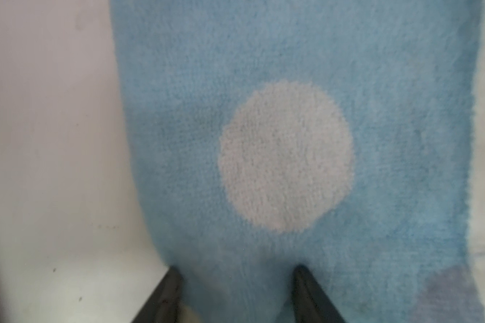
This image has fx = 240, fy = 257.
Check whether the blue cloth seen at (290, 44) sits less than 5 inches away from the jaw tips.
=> Yes
